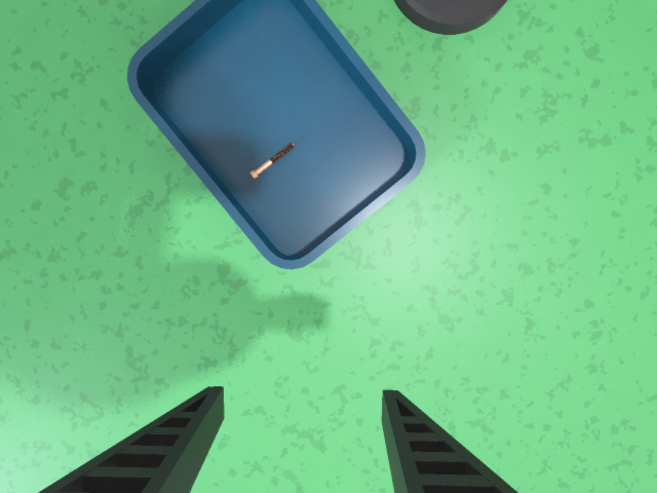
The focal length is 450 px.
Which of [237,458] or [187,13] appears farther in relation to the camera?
[237,458]

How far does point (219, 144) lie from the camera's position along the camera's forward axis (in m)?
0.320

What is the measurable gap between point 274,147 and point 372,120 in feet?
0.237

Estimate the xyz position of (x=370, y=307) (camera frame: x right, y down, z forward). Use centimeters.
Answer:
(3.1, 4.5, 33.0)

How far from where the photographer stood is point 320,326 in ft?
1.087

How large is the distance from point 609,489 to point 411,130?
12.10 inches

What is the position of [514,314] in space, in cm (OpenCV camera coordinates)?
(13.8, 5.0, 32.9)

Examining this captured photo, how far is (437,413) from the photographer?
13.18 inches

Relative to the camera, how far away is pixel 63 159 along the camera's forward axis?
1.068 ft

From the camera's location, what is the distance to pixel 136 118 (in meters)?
0.323

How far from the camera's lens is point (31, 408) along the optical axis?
0.339m

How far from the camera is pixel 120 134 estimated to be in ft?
1.062

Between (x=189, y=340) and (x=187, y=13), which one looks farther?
(x=189, y=340)

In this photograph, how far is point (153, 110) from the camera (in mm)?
292

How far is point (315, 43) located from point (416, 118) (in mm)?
89

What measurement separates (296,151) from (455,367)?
0.198 m
